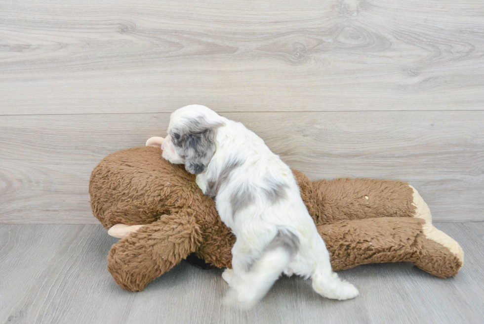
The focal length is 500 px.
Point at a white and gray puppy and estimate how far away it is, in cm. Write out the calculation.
Position in the image: (252, 206)
Edge pixels: (185, 106), (329, 298)
Apparent span = sqrt((329 - 185)^2 + (298 - 106)^2) = 240 px
True span: about 32.8 cm
Distance = focal length * true span / apparent span = 500 * 32.8 / 240 = 68.3 cm
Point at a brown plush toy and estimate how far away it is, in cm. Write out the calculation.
Position in the image: (198, 226)
Edge pixels: (95, 211), (459, 247)
Apparent span = sqrt((459 - 95)^2 + (247 - 211)^2) = 366 px
True span: about 54.9 cm
Distance = focal length * true span / apparent span = 500 * 54.9 / 366 = 75.0 cm
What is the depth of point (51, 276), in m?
0.768
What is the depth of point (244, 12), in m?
0.781
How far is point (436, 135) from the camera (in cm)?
84.1
